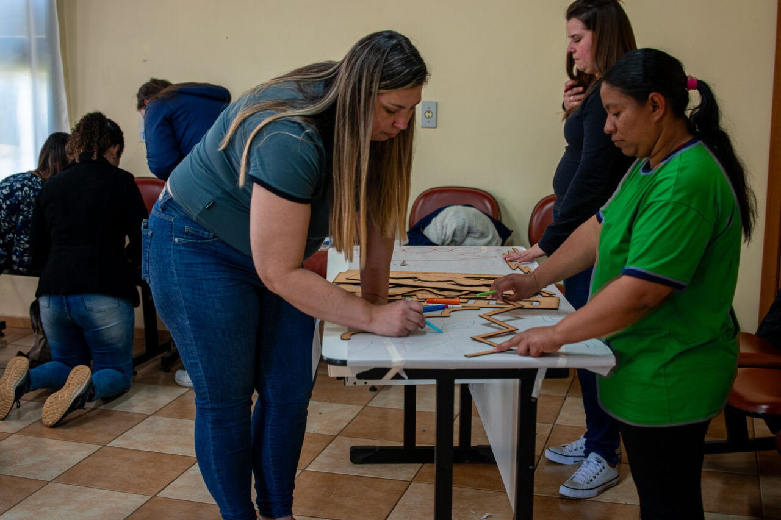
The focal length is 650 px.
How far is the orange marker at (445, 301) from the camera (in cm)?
152.0
